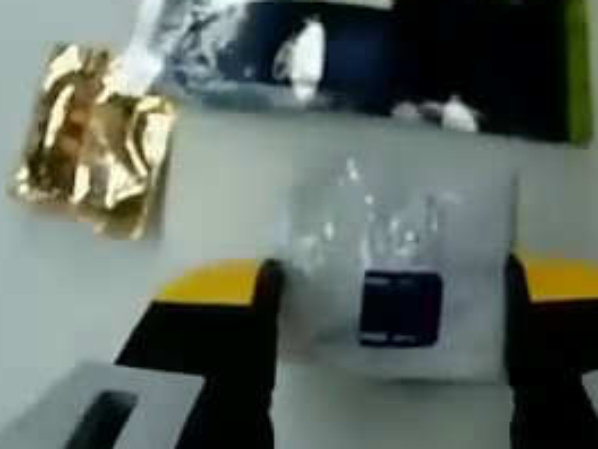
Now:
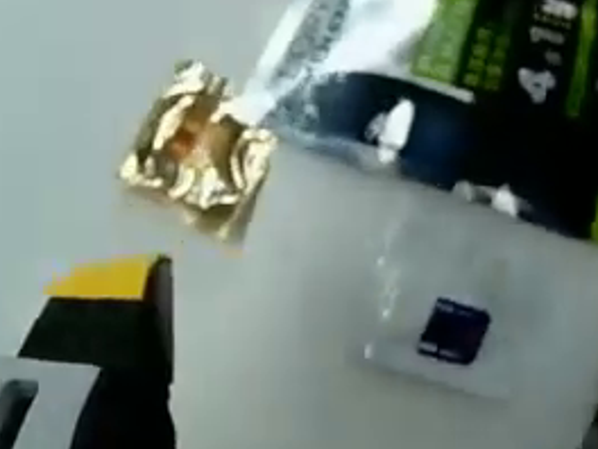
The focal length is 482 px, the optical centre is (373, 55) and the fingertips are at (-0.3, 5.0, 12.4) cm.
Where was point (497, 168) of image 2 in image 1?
[438, 80]
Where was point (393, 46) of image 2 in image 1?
out of view
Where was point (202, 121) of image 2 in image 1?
[88, 107]
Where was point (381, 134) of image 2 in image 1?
[292, 69]
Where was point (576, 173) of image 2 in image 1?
[533, 65]
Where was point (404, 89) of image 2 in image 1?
[309, 10]
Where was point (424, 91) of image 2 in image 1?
[334, 7]
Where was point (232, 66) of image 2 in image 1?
[111, 39]
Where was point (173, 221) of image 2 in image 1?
[82, 232]
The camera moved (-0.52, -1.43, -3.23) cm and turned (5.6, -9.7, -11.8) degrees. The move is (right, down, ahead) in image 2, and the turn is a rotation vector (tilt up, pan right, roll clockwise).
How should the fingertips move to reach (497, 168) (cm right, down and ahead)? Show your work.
In image 1: (438, 80)
Lens distortion: too large to triangulate
Estimated depth ≈ 17.4 cm
Right of the camera ≈ 4.7 cm
Down from the camera ≈ 4.3 cm
Offset = (right, down, depth) − fingertips = (4.7, 4.3, 17.4) − (-0.3, 5.0, 12.4) = (5.0, -0.7, 5.0) cm
If I closed now, would that point be between the fingertips? no
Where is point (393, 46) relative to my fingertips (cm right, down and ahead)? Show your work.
In image 1: out of view, so can't triangulate
Estimated depth ≈ 20.2 cm
Right of the camera = (x − centre x) × depth / focal length = (393 − 373) × 20.2 / 482 = 0.8 cm
Down from the camera = (y − centre y) × depth / focal length = (46 − 55) × 20.2 / 482 = -0.4 cm
Offset = (right, down, depth) − fingertips = (0.8, -0.4, 20.2) − (-0.3, 5.0, 12.4) = (1.1, -5.4, 7.8) cm
If I closed now, would that point be between the fingertips? no
